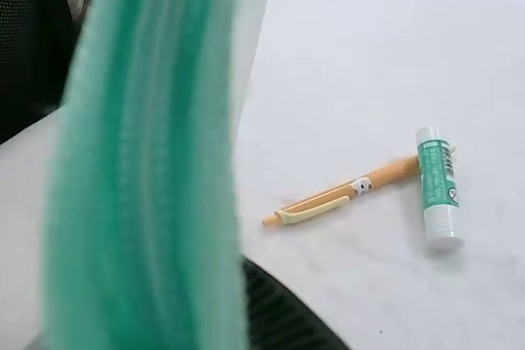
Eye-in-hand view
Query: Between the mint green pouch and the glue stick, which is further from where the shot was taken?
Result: the glue stick
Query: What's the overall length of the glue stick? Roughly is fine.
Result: 83 mm
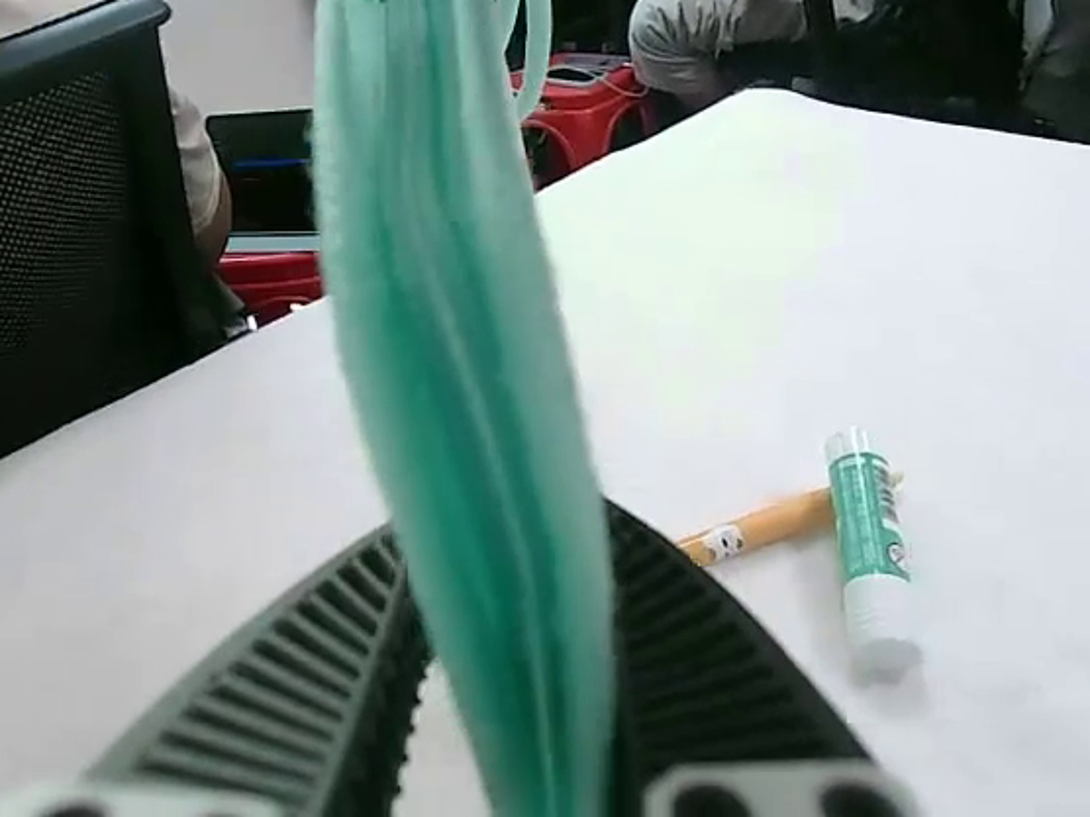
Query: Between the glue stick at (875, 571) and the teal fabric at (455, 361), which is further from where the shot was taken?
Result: the glue stick
